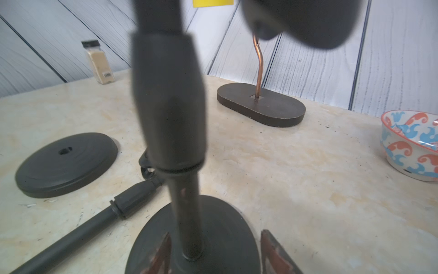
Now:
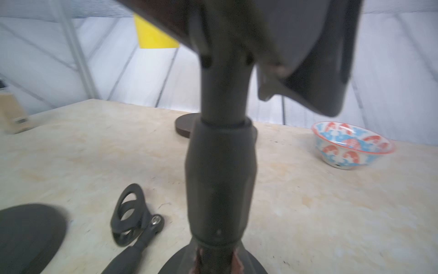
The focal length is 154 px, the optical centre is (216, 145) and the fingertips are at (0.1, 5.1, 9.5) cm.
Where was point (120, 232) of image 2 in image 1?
[145, 168]
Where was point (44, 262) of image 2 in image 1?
[98, 173]
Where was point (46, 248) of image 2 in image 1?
[101, 164]
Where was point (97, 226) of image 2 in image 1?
[135, 160]
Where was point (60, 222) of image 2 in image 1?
[113, 150]
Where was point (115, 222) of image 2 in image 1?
[142, 159]
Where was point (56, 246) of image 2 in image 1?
[107, 165]
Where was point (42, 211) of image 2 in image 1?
[105, 139]
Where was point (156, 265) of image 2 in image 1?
[165, 201]
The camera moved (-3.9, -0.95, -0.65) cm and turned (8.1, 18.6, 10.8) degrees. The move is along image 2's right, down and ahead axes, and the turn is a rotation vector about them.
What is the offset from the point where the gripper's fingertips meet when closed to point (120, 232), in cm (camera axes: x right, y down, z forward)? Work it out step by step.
Match in image 1: (145, 168)
Lens distortion: small
Corrected for the turn = (145, 168) rotated by (-8.1, -18.6, -10.8) degrees = (76, 222)
Parallax in x = 76 - 120 = -44 px
Pixels from centre = 76 - 216 = -140 px
Depth = (focal length · move right - pixels from centre · move ahead) / parallax = (154 · (-3.9) - (-140) · (-0.65)) / (-44) = (-600.6 - 91) / (-44) = -691.6 / (-44) = 15.7 cm
Right of the camera ≈ -9.8 cm
Down from the camera ≈ 8.3 cm
Offset = (right, down, depth) - fingertips = (-9.8, 8.3, 15.7) - (0.1, 5.1, 9.5) = (-9.9, 3.2, 6.2) cm
Between the fingers? no
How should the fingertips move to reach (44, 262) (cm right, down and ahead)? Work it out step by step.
Match in image 1: (98, 173)
Lens distortion: small
Corrected for the turn = (98, 173) rotated by (-8.1, -18.6, -10.8) degrees = (-10, 253)
Parallax in x = -10 - 44 = -54 px
Pixels from centre = -10 - 216 = -226 px
Depth = (focal length · move right - pixels from centre · move ahead) / parallax = (154 · (-3.9) - (-226) · (-0.65)) / (-54) = (-600.6 - 146.9) / (-54) = -747.5 / (-54) = 13.8 cm
Right of the camera ≈ -15.6 cm
Down from the camera ≈ 9.8 cm
Offset = (right, down, depth) - fingertips = (-15.6, 9.8, 13.8) - (0.1, 5.1, 9.5) = (-15.7, 4.7, 4.3) cm
Between the fingers? no
